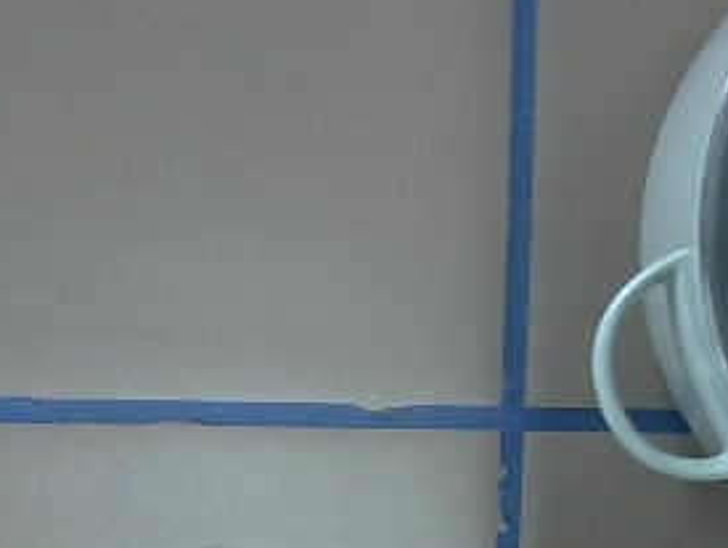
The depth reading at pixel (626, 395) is 0.484 m.
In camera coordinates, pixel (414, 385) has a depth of 0.495 m.
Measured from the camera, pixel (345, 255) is 0.498 m away.
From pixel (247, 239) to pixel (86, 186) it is 0.065 m.
